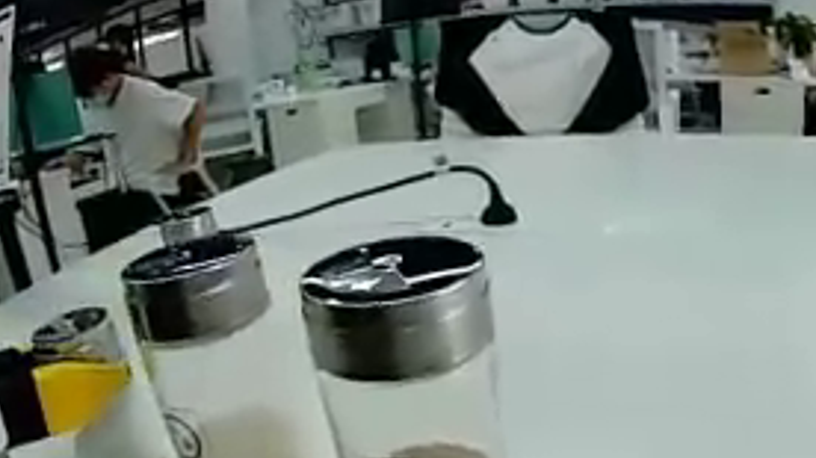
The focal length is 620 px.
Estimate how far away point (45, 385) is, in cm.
20.5
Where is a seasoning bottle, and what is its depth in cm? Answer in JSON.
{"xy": [400, 326], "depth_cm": 15.3}
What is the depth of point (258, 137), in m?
3.607
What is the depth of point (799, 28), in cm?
267.6
